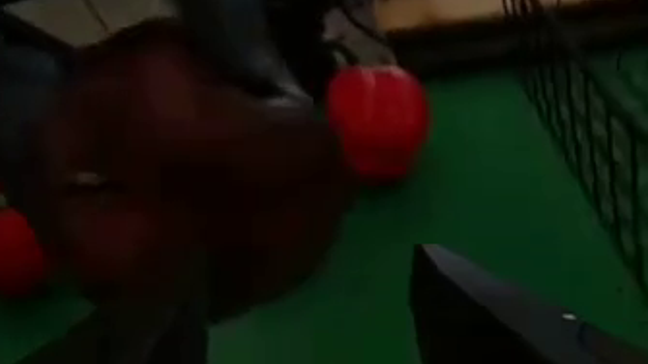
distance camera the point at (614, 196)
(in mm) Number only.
428
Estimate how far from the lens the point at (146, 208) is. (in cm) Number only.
12
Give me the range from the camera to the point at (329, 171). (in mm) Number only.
124
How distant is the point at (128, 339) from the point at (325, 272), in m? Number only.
0.34
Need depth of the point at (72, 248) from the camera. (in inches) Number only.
5
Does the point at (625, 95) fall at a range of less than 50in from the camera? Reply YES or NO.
YES.
